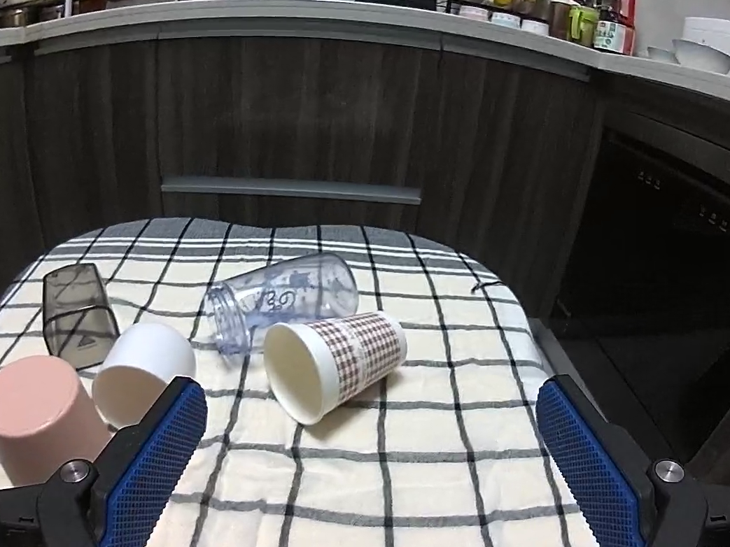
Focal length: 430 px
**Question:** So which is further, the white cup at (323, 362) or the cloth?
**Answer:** The white cup.

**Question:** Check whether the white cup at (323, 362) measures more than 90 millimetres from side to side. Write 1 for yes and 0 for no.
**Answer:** 0

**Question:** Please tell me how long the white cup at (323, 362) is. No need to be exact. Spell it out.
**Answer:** One hundred four millimetres.

